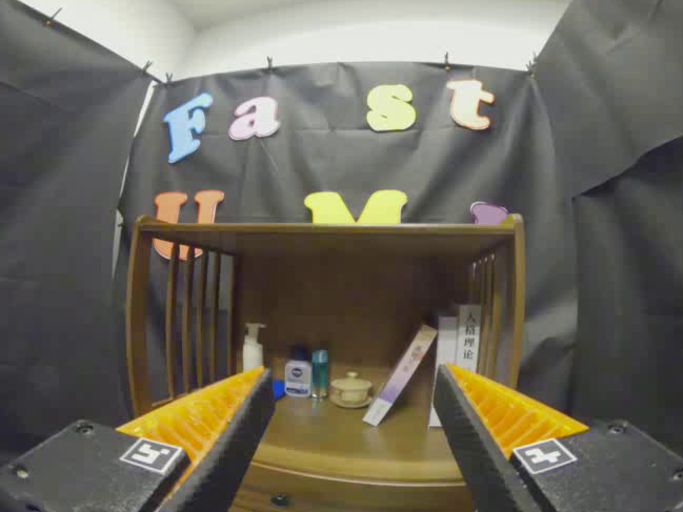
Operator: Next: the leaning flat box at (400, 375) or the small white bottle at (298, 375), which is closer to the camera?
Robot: leaning flat box
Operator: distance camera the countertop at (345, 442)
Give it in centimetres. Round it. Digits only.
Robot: 49
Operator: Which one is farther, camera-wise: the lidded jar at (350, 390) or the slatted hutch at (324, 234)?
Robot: lidded jar
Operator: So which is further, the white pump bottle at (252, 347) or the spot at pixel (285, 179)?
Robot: spot at pixel (285, 179)
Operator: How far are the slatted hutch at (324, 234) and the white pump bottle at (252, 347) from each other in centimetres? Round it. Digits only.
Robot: 42
